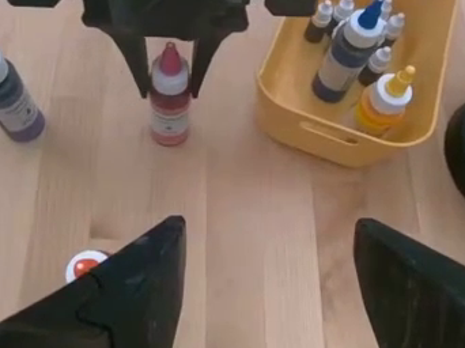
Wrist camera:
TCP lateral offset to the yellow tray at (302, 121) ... Right by 4.5 cm.
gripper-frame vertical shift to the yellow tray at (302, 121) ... Down by 2.7 cm.
